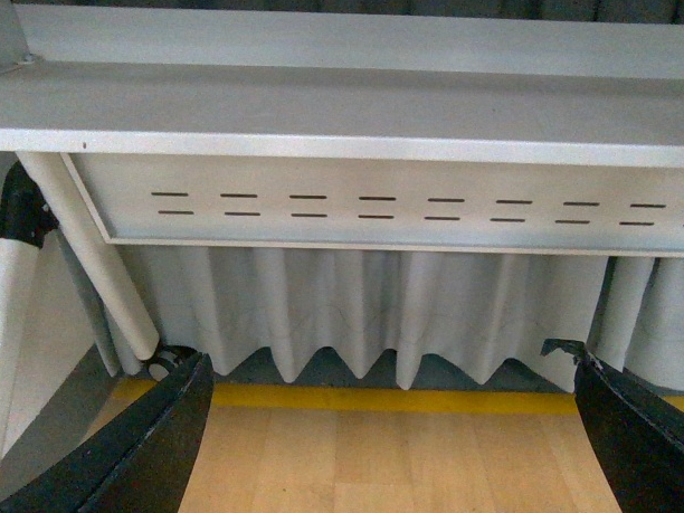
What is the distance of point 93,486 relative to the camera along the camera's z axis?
0.205ft

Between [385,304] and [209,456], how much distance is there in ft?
1.250

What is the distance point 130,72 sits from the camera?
0.539 meters

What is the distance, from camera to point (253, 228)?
23.48 inches

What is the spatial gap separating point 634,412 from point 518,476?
72.8 cm

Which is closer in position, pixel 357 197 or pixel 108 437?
pixel 108 437

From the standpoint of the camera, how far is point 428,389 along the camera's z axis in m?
0.832

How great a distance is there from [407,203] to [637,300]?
436 millimetres

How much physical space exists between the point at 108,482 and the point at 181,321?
782 millimetres

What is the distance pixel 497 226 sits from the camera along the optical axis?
581mm

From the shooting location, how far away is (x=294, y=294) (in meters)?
0.745

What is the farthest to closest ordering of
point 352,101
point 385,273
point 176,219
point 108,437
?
point 385,273 > point 176,219 > point 352,101 > point 108,437

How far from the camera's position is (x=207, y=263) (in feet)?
2.298

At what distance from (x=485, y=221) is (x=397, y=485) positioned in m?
0.425

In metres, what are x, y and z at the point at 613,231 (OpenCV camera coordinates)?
(0.363, -0.033, 0.591)

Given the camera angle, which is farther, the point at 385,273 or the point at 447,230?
the point at 385,273

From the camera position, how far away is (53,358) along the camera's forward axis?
0.630m

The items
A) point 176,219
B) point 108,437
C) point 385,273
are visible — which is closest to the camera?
point 108,437

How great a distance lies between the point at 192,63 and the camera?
0.561 m

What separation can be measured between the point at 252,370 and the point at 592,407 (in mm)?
819

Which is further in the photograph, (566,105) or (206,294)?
(206,294)

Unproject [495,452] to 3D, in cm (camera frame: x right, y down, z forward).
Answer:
(25.4, 32.3, 72.6)

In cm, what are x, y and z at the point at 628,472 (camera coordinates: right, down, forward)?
(5.3, 3.9, 8.0)
